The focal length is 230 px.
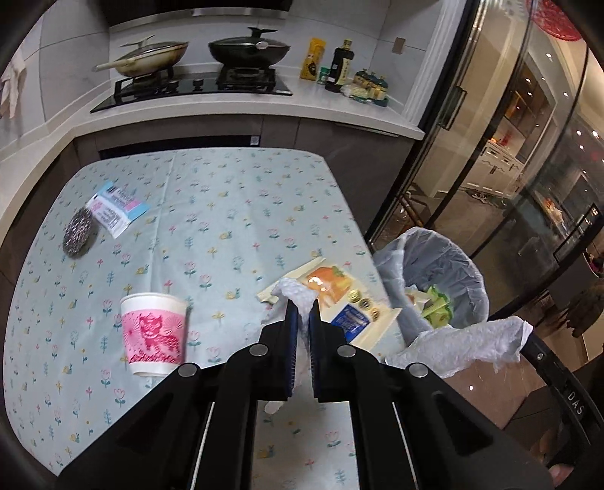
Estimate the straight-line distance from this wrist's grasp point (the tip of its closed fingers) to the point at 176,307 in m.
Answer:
0.162

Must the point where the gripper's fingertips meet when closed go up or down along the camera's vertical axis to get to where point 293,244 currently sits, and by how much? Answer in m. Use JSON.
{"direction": "up", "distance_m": 0.036}

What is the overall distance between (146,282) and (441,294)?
0.541m

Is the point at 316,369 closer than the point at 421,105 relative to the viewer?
Yes

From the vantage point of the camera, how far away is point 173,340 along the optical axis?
0.193 m

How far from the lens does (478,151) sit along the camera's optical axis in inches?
23.47

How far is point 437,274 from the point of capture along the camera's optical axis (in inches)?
19.24

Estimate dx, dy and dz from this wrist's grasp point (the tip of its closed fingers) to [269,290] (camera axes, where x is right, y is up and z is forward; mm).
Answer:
(-42, -22, 157)

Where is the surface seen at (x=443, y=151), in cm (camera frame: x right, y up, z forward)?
(60.9, 40.3, 81.2)

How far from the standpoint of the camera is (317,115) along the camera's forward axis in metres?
0.659

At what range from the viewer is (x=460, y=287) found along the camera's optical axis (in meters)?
0.426

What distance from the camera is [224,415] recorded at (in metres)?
0.046

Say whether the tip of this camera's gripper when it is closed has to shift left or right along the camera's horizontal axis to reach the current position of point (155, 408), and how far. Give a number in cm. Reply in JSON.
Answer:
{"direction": "left", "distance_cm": 4.3}

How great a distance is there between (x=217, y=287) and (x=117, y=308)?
14.6 cm

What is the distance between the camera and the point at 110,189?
0.323m

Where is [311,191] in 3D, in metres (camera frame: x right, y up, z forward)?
(0.016, 0.102, 0.437)

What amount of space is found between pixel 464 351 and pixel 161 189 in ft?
1.621

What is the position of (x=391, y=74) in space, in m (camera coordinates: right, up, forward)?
(0.436, 0.839, 0.852)

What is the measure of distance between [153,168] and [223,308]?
1.191 ft

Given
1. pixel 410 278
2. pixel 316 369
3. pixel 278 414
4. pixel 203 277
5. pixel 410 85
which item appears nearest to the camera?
pixel 316 369

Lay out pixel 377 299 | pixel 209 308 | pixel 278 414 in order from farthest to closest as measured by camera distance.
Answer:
pixel 377 299 > pixel 209 308 > pixel 278 414

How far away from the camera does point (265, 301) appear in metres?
0.278

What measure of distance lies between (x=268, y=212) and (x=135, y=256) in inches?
8.86

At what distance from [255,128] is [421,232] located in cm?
57.0

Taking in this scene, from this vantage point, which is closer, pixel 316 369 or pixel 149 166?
pixel 316 369

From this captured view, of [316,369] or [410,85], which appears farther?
[410,85]

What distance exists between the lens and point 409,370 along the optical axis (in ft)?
0.205
